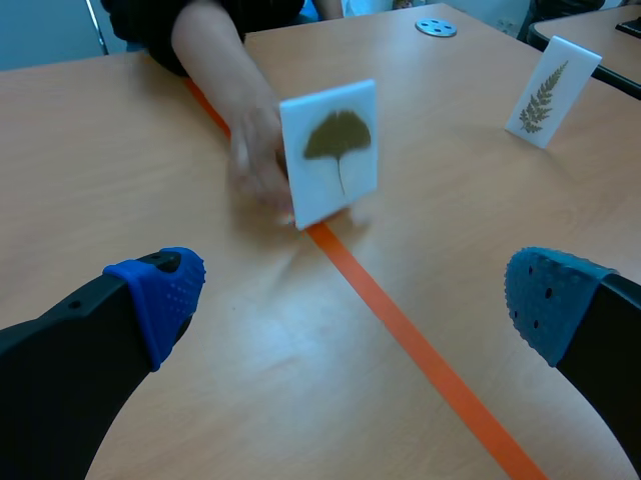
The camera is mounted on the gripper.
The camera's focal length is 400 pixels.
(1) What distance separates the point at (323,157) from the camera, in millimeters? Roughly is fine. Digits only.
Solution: 303
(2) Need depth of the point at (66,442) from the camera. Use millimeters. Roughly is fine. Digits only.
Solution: 69
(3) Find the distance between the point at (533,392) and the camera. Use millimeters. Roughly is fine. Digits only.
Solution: 277
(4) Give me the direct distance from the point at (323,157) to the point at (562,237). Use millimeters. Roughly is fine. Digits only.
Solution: 258
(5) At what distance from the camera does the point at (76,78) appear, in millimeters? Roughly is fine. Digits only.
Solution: 479
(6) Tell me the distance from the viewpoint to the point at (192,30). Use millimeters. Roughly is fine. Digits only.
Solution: 425
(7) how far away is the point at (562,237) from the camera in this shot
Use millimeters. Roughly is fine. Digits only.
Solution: 387
